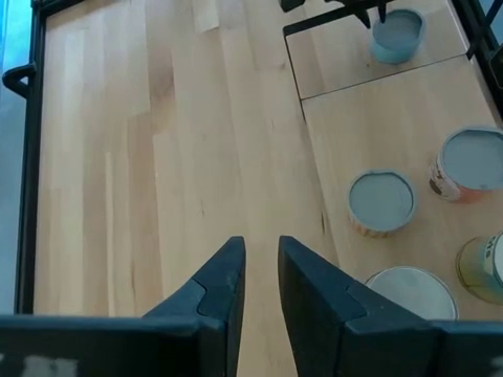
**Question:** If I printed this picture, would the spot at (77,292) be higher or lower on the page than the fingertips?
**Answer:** Lower.

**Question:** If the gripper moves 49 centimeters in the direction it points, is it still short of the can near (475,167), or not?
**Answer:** No.

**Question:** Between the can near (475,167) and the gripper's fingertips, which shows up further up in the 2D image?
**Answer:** The can near (475,167).

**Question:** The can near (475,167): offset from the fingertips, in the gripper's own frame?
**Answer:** Right by 22.1 centimeters / down by 3.0 centimeters / forward by 20.9 centimeters.

